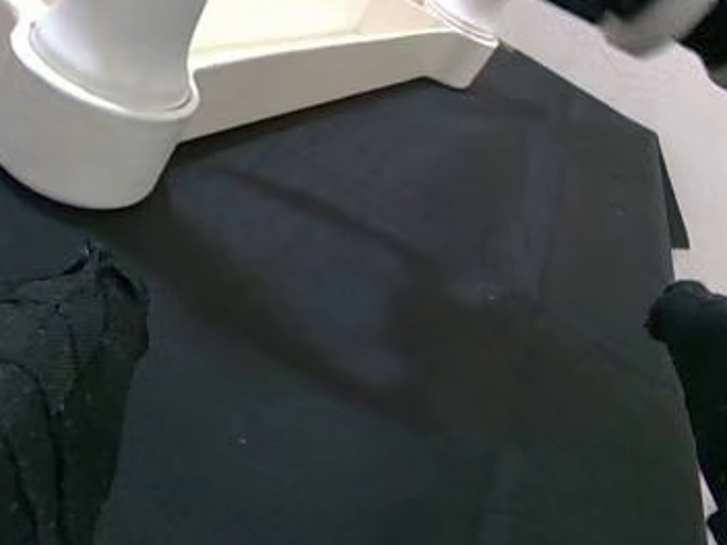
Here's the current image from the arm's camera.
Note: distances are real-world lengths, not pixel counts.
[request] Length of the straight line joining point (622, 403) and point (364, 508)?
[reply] Around 5.9 in, point to point.
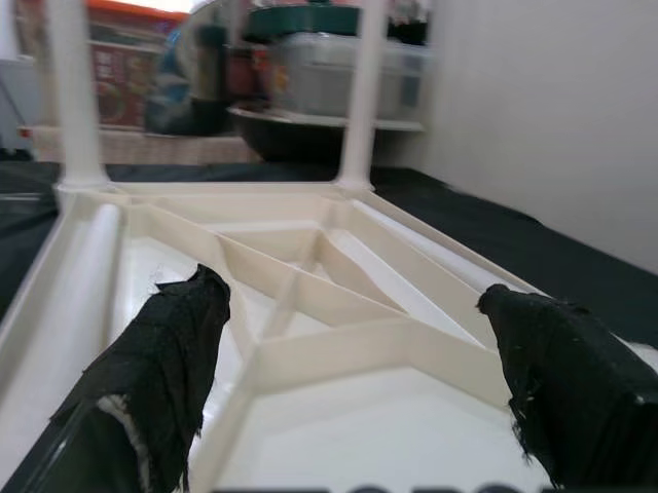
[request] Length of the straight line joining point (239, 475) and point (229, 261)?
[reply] Around 7.6 in, point to point.
